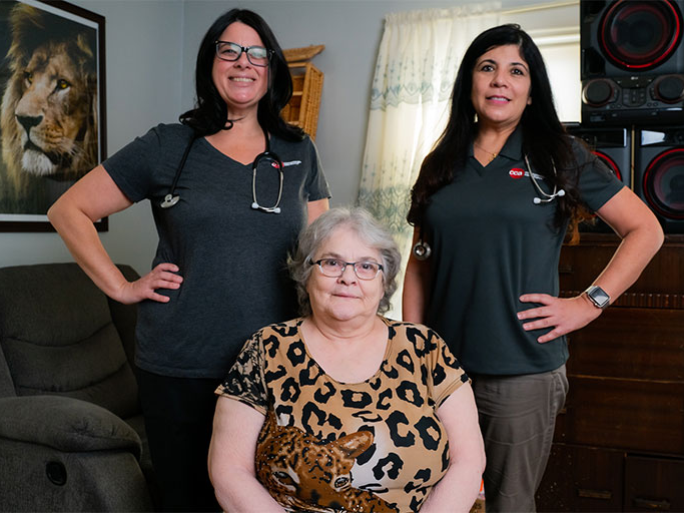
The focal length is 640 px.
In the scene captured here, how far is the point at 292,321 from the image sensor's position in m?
1.45

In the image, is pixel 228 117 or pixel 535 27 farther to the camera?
pixel 535 27

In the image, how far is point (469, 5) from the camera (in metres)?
2.98

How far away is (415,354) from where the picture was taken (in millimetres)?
1382

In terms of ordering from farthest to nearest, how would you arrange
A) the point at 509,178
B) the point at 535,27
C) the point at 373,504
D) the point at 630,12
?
the point at 535,27 → the point at 630,12 → the point at 509,178 → the point at 373,504

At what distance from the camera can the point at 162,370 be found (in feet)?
4.80

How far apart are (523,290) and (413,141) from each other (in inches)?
67.8

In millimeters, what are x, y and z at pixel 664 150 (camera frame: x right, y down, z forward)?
(1143, -374, 2233)

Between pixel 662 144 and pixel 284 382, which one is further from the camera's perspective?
pixel 662 144

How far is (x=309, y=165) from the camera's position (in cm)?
163

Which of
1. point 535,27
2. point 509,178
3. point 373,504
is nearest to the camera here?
point 373,504

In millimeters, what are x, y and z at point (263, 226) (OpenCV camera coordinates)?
(-180, -68, 1478)

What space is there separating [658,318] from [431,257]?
1111mm

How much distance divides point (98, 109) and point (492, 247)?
7.37 ft

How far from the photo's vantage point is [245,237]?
146cm

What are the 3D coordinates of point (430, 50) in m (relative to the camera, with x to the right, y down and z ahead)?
(0.42, -0.99, 3.04)

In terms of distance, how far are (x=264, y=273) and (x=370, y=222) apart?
0.27m

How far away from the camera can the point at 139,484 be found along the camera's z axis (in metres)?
1.82

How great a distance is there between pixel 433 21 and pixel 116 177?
2037 millimetres

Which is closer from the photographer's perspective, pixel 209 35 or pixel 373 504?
pixel 373 504

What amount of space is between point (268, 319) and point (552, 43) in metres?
2.13

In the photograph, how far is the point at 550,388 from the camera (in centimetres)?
149

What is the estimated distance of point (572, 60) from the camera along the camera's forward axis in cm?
291
